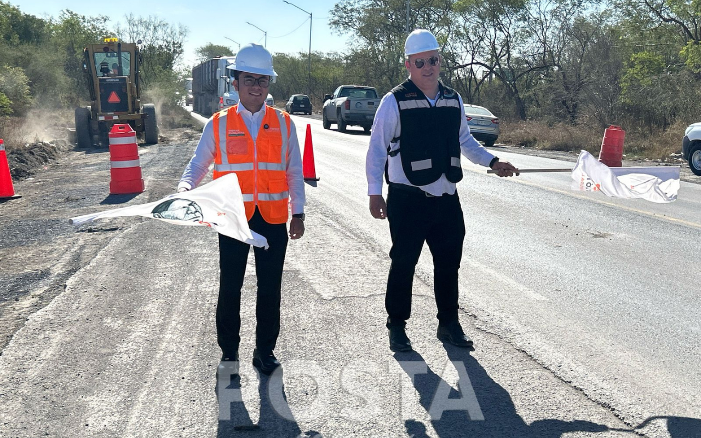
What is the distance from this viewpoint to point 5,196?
11625 millimetres

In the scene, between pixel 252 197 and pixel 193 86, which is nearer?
pixel 252 197

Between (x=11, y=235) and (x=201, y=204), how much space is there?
5710mm

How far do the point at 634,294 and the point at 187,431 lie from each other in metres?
3.87

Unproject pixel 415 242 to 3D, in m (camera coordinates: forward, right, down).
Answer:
(4.59, 0.42, 0.15)

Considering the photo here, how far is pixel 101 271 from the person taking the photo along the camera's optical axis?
6516 mm

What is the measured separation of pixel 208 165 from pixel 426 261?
3245mm

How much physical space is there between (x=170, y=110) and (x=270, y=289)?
122 feet

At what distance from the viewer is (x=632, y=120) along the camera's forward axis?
23.3m

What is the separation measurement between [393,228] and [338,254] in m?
2.60

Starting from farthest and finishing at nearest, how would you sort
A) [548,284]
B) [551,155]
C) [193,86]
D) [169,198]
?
[193,86] > [551,155] > [548,284] > [169,198]

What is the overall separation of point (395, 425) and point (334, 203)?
282 inches

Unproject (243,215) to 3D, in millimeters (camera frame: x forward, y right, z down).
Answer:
(3762, -564, -16)

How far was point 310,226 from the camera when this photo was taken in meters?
8.79

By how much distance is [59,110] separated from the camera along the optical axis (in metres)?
35.0

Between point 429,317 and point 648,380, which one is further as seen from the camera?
point 429,317

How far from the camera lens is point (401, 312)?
4.63 m

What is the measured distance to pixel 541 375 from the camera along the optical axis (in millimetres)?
4090

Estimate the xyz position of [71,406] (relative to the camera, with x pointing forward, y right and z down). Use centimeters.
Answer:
(374, -146, 98)

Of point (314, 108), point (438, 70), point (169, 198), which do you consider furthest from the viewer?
point (314, 108)

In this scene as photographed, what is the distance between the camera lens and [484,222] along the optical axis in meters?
9.12

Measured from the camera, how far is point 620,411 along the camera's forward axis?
11.9 feet

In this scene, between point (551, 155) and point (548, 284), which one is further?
point (551, 155)
